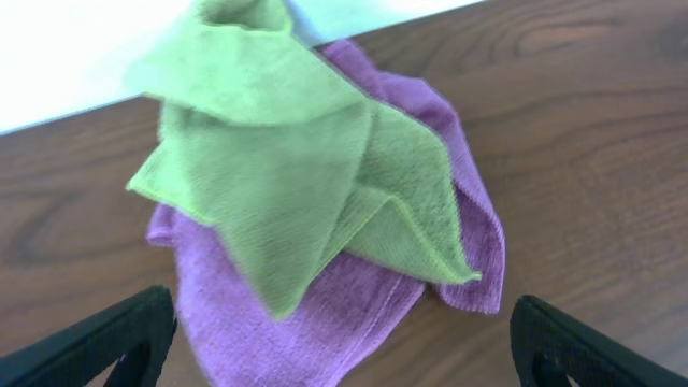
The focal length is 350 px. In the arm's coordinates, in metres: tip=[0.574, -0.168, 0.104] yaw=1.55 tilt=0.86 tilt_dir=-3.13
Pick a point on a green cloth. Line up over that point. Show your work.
Green cloth: pixel (290, 161)
Going straight down, the gripper lands at: (345, 333)
Error right in the image ≈ -0.026 m
Error up in the image ≈ 0.072 m
Image right, in the arm's axes = (cos(yaw), sin(yaw)) = (cos(1.55), sin(1.55)) = (0.021, 1.000)
Image up, in the arm's axes = (-sin(yaw), cos(yaw)) = (-1.000, 0.021)
Move = error right × image right + error up × image up = -0.026 × (0.021, 1.000) + 0.072 × (-1.000, 0.021) = (-0.073, -0.024) m
New position = tip + move = (0.574, -0.168) + (-0.073, -0.024) = (0.501, -0.192) m
Length of the move = √((-0.073)² + (-0.024)²) = 0.077 m
Lined up before moving (within 0.02 m)? 0.077 ≥ 0.02, so no
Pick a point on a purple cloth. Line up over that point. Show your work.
Purple cloth: pixel (254, 350)
Going straight down, the gripper lands at: (345, 333)
Error right in the image ≈ -0.044 m
Error up in the image ≈ -0.008 m
Image right, in the arm's axes = (cos(yaw), sin(yaw)) = (cos(1.55), sin(1.55)) = (0.021, 1.000)
Image up, in the arm's axes = (-sin(yaw), cos(yaw)) = (-1.000, 0.021)
Move = error right × image right + error up × image up = -0.044 × (0.021, 1.000) + (-0.008) × (-1.000, 0.021) = (0.007, -0.044) m
New position = tip + move = (0.574, -0.168) + (0.007, -0.044) = (0.581, -0.212) m
Length of the move = √(0.007² + (-0.044)²) = 0.045 m
Lined up before moving (within 0.02 m)? 0.045 ≥ 0.02, so no
